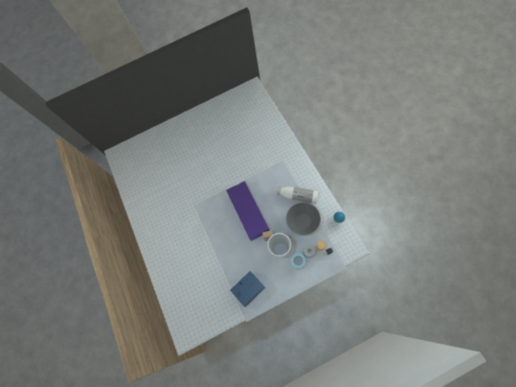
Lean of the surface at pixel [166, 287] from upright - 90 degrees
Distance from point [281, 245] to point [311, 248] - 102 mm
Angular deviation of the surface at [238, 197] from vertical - 90 degrees
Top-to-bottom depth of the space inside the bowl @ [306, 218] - 42 mm
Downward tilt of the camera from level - 69 degrees
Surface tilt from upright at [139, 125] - 0 degrees
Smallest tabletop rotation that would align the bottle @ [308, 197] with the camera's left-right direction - 13 degrees
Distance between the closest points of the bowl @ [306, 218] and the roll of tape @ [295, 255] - 61 mm
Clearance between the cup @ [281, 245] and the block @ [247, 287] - 93 mm
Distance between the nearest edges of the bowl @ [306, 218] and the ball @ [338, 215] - 50 mm
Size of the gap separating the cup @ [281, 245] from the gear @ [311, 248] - 48 mm
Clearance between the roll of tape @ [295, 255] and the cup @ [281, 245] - 18 mm
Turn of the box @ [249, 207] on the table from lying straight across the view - 64 degrees
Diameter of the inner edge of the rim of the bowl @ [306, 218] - 112 mm
